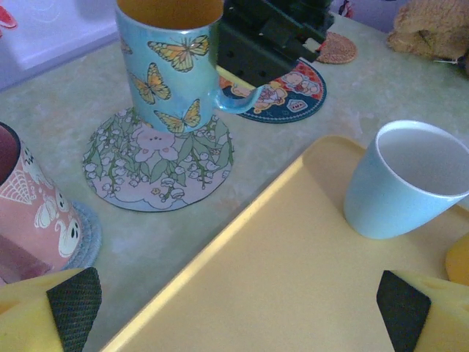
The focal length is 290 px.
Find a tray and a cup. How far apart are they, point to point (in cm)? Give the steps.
Tray: pixel (287, 279), depth ≈ 26.8 cm
Cup: pixel (411, 175), depth ≈ 27.8 cm
Offset in the image plane ≈ 15.6 cm
Depth offset = 27.8 - 26.8 = 1.0 cm
Total distance = sqrt(offset in the image plane^2 + depth offset^2) = sqrt(15.6^2 + 1.0^2) = 15.6 cm
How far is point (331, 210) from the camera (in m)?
0.32
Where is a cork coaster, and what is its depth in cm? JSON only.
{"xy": [339, 49], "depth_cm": 51.8}
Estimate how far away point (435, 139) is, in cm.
25.5
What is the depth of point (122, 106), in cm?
39.8
